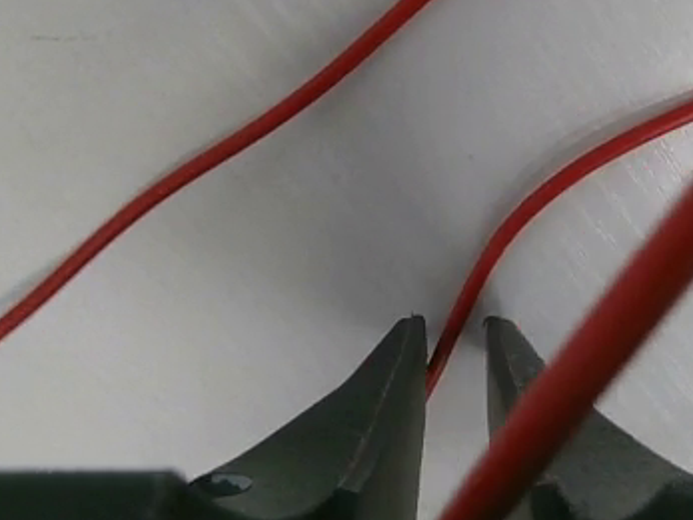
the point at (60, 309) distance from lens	0.172 meters
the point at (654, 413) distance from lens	0.146 meters
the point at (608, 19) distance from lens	0.114 meters
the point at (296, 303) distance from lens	0.155 meters
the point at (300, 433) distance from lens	0.092 meters
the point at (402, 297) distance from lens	0.148 meters
